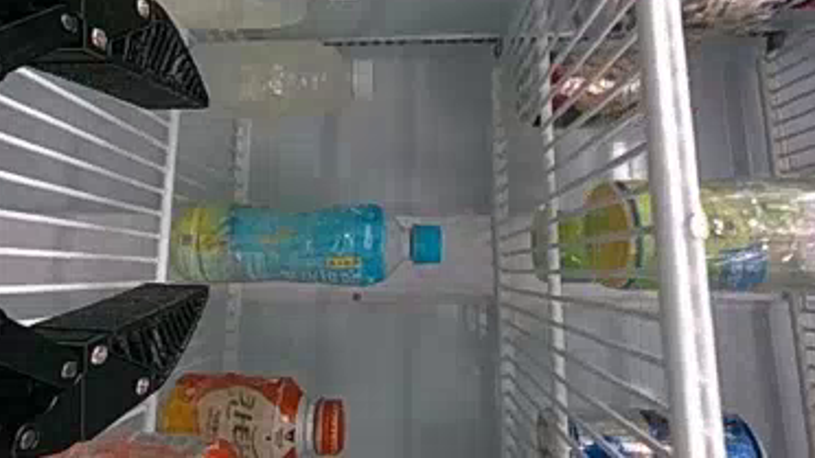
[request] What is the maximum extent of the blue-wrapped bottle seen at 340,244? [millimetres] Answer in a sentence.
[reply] The real-world length of the blue-wrapped bottle seen at 340,244 comes to approximately 202 mm.
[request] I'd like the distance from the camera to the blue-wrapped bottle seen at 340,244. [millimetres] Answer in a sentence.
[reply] The blue-wrapped bottle seen at 340,244 is at a depth of 342 mm.
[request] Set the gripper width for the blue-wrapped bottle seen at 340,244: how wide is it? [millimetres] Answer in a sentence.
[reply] From the image, the width of the blue-wrapped bottle seen at 340,244 is estimated at 51 mm.
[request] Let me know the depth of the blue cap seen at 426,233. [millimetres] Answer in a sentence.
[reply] The range from the camera to the blue cap seen at 426,233 is 356 mm.
